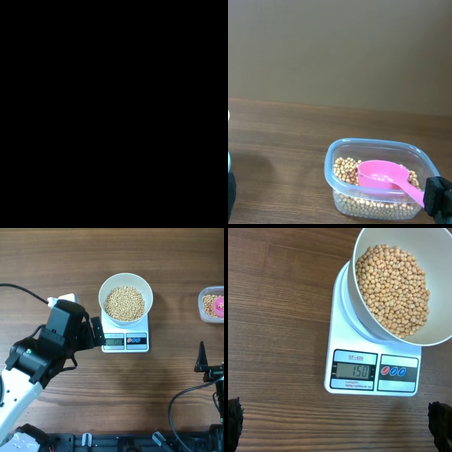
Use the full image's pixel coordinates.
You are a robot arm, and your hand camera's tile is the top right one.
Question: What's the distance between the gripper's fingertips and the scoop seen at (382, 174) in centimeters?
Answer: ~25.0 cm

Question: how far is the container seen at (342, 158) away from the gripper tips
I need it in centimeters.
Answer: ~24.7 cm

